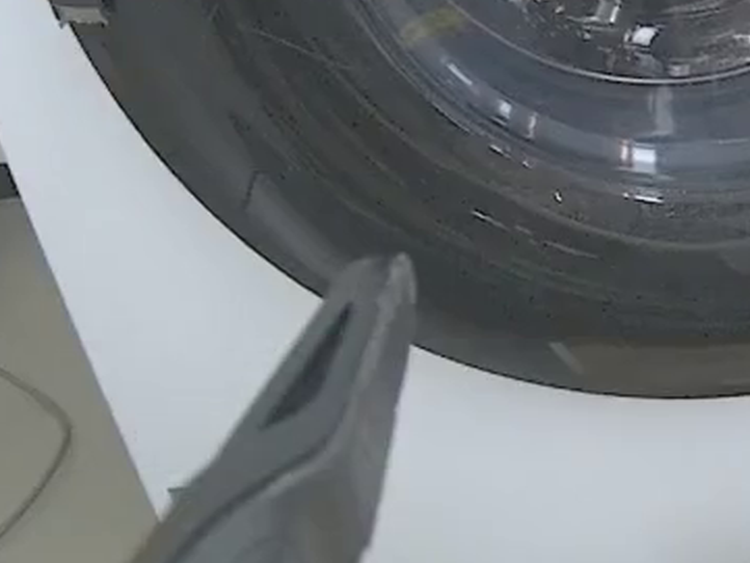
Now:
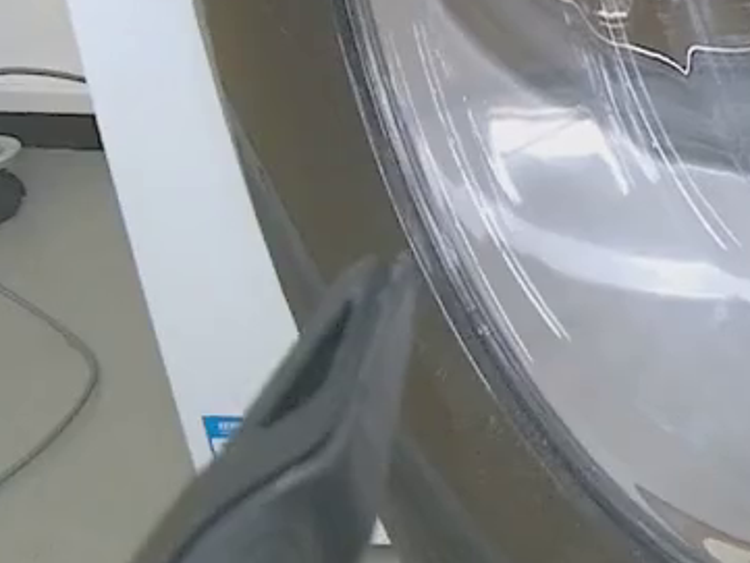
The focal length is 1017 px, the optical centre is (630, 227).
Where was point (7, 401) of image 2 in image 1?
out of view
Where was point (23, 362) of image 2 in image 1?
out of view
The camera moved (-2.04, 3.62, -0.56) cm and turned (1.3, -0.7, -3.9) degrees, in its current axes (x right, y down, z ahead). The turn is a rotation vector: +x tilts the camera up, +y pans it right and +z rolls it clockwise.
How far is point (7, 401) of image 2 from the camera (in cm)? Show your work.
Match in image 1: out of view, so can't triangulate
Depth by eye ≈ 78.3 cm
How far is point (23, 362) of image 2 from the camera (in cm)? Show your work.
Match in image 1: out of view, so can't triangulate
Depth by eye ≈ 81.9 cm
